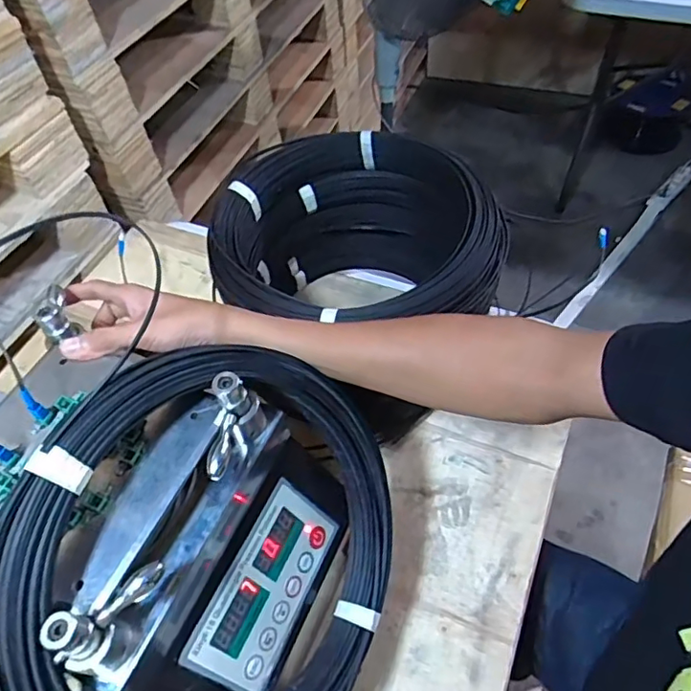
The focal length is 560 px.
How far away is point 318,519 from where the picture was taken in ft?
1.644

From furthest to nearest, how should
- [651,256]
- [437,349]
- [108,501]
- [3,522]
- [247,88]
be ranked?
[651,256]
[247,88]
[437,349]
[108,501]
[3,522]

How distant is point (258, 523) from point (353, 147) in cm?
46.3

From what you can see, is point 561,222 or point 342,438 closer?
point 342,438

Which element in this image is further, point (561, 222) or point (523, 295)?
point (561, 222)

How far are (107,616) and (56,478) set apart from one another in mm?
88

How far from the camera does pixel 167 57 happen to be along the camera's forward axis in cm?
110.0

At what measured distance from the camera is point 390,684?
54.2cm

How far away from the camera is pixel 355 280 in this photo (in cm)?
85.8

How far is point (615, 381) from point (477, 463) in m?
0.325

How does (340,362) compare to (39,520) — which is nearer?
(39,520)

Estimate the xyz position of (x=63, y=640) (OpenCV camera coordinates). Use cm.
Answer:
(-15.6, 16.4, 30.9)

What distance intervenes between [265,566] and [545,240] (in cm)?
170.3

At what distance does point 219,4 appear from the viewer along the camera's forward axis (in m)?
1.170

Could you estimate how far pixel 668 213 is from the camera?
197.1 cm

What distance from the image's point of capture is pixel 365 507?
0.508 metres

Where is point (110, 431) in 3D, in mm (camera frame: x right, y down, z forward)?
(-151, 55, 358)

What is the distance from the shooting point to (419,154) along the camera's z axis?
666 millimetres

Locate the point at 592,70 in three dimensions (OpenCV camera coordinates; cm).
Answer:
(110.0, -122.3, 247.9)

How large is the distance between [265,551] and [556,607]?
374mm

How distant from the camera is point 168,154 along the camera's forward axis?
116.3 cm

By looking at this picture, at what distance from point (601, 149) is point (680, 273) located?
62.6cm

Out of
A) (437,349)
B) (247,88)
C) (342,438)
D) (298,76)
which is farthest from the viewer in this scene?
(298,76)
